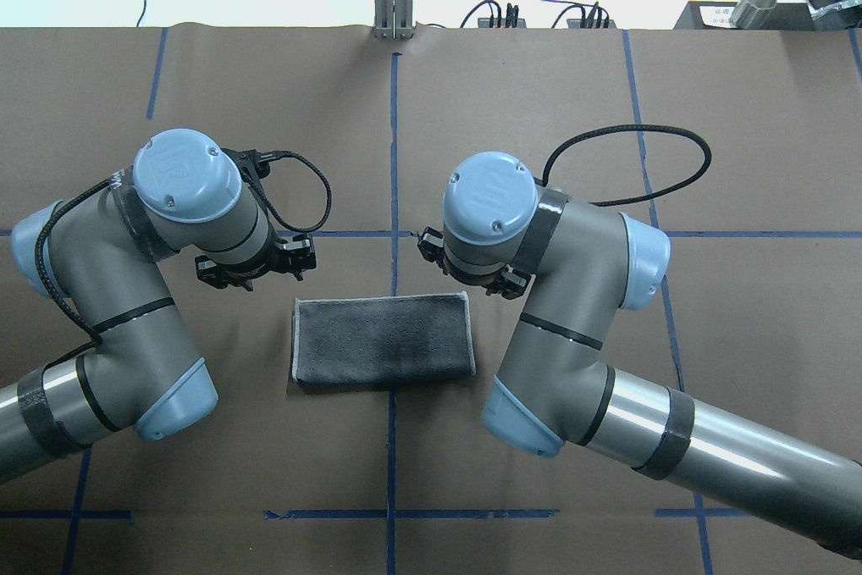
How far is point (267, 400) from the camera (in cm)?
80.7
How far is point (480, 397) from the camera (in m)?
0.809
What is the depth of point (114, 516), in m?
0.751
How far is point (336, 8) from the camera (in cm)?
120.0
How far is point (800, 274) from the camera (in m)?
0.881
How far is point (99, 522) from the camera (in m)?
0.747
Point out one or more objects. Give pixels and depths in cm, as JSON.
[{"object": "black flat box", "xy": [695, 15], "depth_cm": 111.3}, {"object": "silver metal cylinder", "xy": [748, 14], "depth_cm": 108.2}, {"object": "aluminium frame post", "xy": [393, 19], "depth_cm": 99.0}]
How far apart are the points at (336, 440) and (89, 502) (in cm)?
32.3
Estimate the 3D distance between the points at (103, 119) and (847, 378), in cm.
119.0
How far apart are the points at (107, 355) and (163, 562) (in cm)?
36.7
